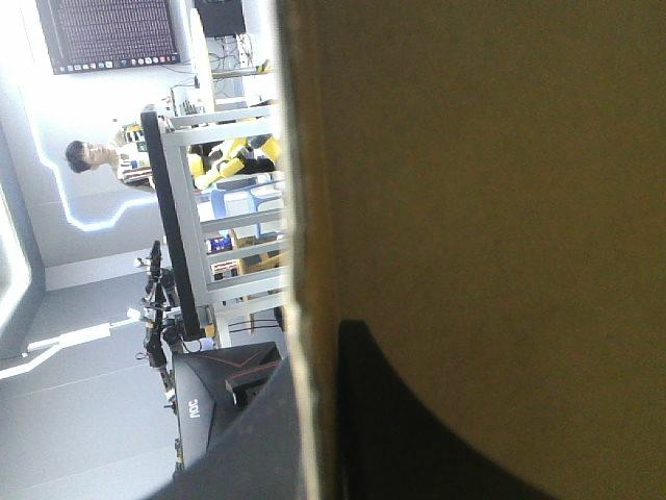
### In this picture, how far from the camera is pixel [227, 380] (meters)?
about 1.47 m

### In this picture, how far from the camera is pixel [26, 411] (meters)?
about 3.23 m

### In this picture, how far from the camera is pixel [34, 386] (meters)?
about 3.41 m

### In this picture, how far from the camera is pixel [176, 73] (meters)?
about 4.68 m

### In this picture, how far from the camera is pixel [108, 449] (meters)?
about 2.96 m

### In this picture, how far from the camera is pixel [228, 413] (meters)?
about 1.43 m

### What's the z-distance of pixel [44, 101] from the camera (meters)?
about 4.39 m

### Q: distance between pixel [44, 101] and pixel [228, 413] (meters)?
about 3.96 m

